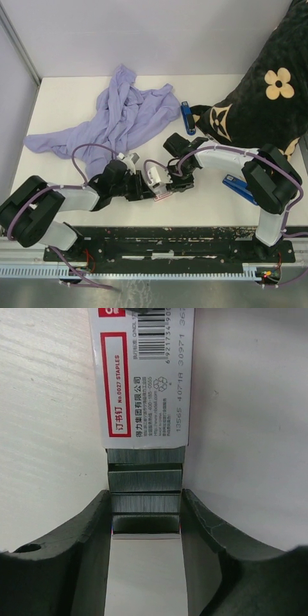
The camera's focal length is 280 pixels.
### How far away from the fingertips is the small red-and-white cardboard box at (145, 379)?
about 6.3 cm

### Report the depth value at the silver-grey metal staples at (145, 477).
about 13.4 cm

